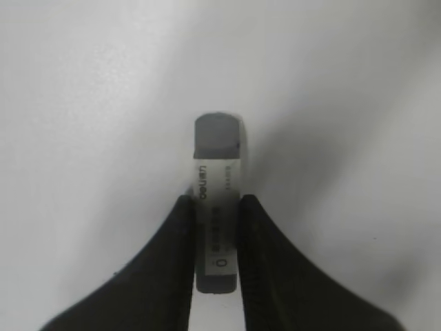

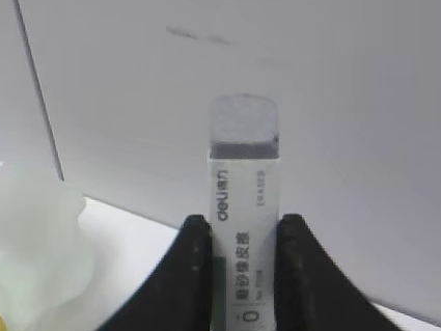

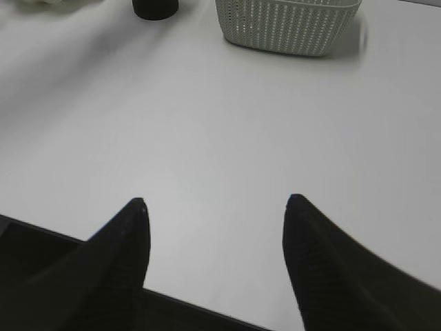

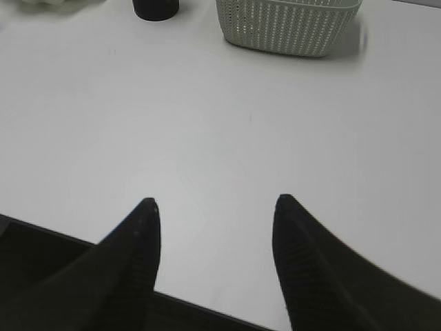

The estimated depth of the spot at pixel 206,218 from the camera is 36.1 centimeters.
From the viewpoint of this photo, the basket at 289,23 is 46.3 centimeters away.
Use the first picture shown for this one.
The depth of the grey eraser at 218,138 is 11.9 centimeters.
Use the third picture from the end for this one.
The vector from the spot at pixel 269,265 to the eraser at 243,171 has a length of 2.2 centimeters.
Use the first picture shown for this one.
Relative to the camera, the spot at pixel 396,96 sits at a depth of 12.4 centimeters.
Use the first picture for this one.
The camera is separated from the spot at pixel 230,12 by 11.2 centimeters.
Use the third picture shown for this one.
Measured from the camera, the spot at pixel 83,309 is 6.4 centimeters away.
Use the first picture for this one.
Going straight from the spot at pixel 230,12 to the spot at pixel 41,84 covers 6.9 centimeters.
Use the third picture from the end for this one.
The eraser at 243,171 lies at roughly 11.2 centimeters from the camera.
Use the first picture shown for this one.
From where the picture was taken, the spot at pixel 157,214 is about 13.5 centimeters away.
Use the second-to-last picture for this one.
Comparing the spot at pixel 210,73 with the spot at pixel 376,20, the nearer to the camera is the spot at pixel 210,73.
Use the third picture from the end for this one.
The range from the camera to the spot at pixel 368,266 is 32.4 centimeters.
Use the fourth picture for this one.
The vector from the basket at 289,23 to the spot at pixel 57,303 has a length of 46.6 centimeters.
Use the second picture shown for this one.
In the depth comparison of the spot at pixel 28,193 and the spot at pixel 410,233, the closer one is the spot at pixel 410,233.
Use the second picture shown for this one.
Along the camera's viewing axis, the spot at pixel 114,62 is 31.5 centimeters out.
